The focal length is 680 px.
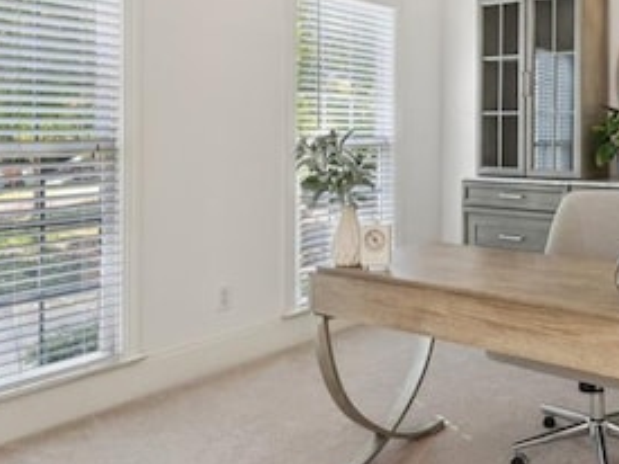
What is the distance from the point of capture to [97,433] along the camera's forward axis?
3.17 m

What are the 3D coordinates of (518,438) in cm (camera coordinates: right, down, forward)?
(83, 81, 272)

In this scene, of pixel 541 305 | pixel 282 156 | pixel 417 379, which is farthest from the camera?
pixel 282 156

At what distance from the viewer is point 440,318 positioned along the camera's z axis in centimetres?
206

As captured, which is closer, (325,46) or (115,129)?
(115,129)

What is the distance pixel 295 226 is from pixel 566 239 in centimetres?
182

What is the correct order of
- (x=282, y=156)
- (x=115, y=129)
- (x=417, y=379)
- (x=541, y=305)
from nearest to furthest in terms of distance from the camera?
(x=541, y=305) → (x=417, y=379) → (x=115, y=129) → (x=282, y=156)

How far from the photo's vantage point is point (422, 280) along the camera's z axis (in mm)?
2125

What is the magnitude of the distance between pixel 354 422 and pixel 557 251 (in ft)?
3.26

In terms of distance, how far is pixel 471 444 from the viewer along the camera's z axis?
8.89ft

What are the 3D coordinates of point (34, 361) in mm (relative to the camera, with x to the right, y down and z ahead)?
(-1064, 498, 3232)

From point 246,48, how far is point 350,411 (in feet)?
6.54

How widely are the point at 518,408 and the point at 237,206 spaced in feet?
5.74

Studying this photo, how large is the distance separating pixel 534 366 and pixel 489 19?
2634 millimetres

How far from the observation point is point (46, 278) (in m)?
3.22

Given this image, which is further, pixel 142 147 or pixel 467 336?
pixel 142 147

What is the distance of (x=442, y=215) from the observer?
16.0 ft

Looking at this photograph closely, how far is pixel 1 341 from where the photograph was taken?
312 cm

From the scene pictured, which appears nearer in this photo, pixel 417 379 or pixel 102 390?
pixel 417 379

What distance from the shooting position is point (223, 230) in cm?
374

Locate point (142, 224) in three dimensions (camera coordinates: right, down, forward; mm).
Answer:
(-725, -57, 3433)

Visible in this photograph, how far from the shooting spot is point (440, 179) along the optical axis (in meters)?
4.83

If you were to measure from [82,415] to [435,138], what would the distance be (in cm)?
269
